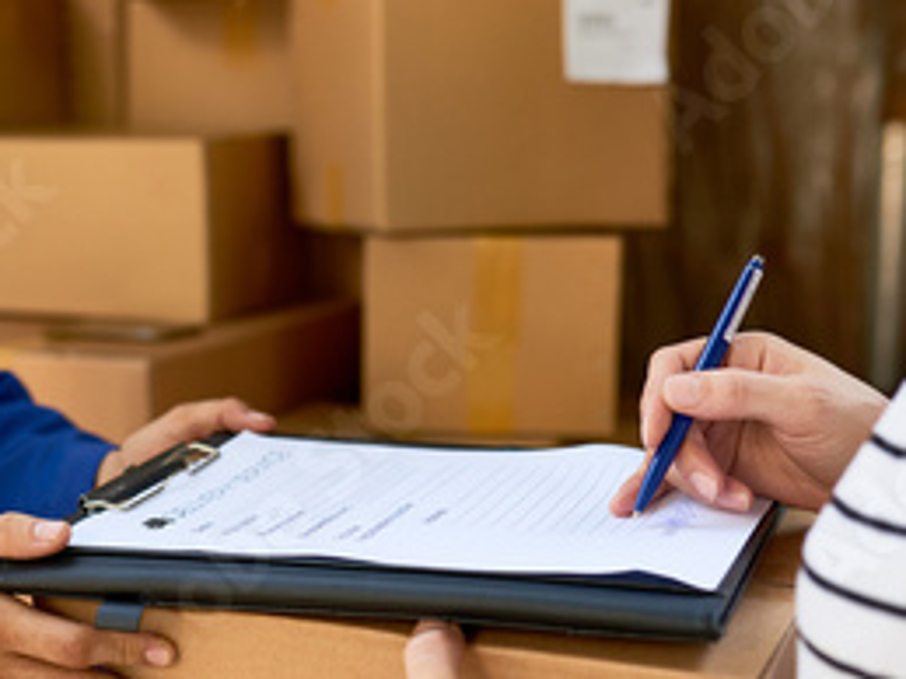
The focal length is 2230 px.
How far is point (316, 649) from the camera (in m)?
0.911
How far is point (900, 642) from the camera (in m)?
0.774
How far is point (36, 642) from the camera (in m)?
0.969
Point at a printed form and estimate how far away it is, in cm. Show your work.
Position in the image: (425, 512)
Opposite edges: (75, 526), (753, 526)
Apparent span = 753 - 75 = 678 px
Actual span ≈ 29.9 cm
Distance = focal length × actual span / apparent span = 2230 × 29.9 / 678 = 98.3 cm
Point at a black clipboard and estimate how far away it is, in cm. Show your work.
Position in the image: (369, 582)
Opposite edges: (5, 561), (732, 610)
Apparent span = √((732 - 5)² + (610 - 561)²) = 729 px
Actual span ≈ 29.1 cm
Distance = focal length × actual span / apparent span = 2230 × 29.1 / 729 = 89.0 cm
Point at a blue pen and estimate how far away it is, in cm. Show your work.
Position in the image: (701, 365)
Opposite edges: (634, 516), (757, 257)
Apparent span = √((757 - 634)² + (516 - 257)²) = 287 px
Actual span ≈ 12.9 cm
Distance = focal length × actual span / apparent span = 2230 × 12.9 / 287 = 100.2 cm
